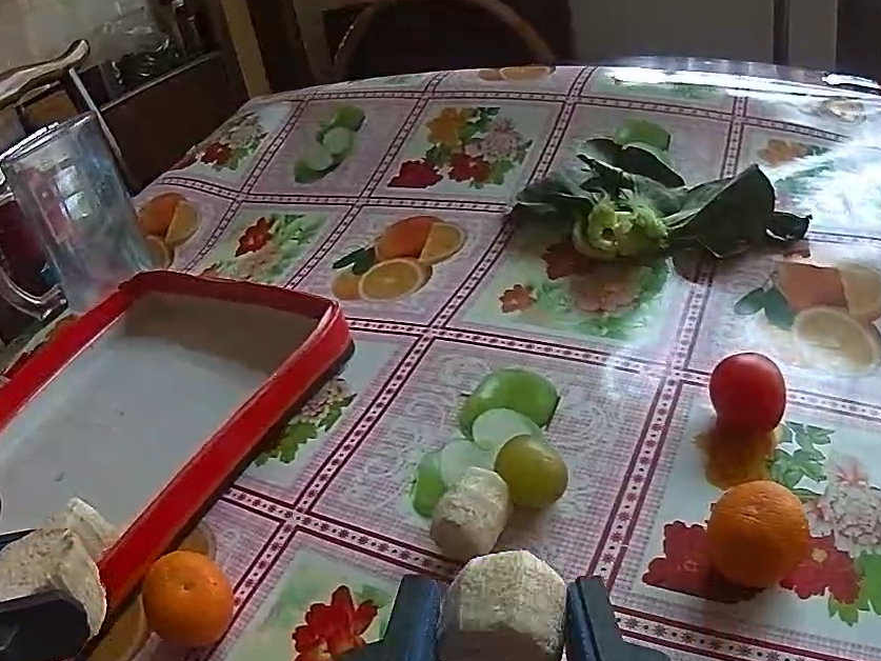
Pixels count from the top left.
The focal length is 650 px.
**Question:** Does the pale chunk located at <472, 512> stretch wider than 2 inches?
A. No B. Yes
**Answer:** A. No

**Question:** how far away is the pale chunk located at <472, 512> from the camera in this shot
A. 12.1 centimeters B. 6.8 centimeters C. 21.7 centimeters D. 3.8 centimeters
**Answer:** C. 21.7 centimeters

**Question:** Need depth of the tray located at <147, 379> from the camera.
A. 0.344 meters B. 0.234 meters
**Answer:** A. 0.344 meters

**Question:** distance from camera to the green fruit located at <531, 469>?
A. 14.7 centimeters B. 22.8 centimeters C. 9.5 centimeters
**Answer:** B. 22.8 centimeters

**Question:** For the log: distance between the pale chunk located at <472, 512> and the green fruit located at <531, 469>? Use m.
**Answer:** 0.027 meters

